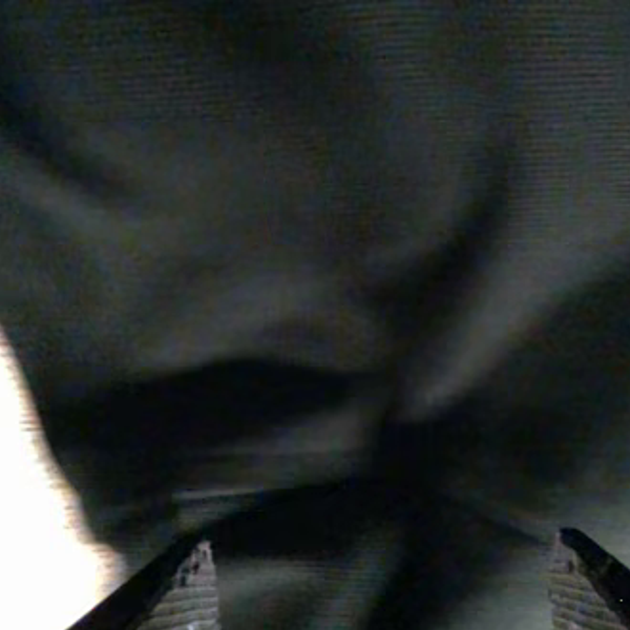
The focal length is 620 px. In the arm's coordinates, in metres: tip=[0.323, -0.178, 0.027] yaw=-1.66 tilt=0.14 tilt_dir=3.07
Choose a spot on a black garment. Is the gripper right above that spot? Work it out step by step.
Black garment: pixel (464, 275)
Spot straight below the gripper: (383, 402)
Offset right in the image ~ 0.015 m
Offset up in the image ~ 0.028 m
Image right, in the arm's axes = (cos(yaw), sin(yaw)) = (cos(-1.66), sin(-1.66)) = (-0.089, -0.996)
Image up, in the arm's axes = (-sin(yaw), cos(yaw)) = (0.996, -0.089)
Move = offset right * image right + offset up * image up = 0.015 * (-0.089, -0.996) + 0.028 * (0.996, -0.089) = (0.027, -0.017) m
Target = tip + move = (0.323, -0.178) + (0.027, -0.017) = (0.350, -0.195) m
Length of the move = sqrt(0.027**2 + (-0.017)**2) = 0.032 m
Lined up (within 0.02 m)? 0.032 >= 0.02, so no
